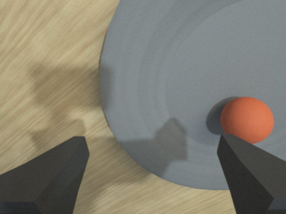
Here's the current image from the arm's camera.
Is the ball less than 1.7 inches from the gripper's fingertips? no
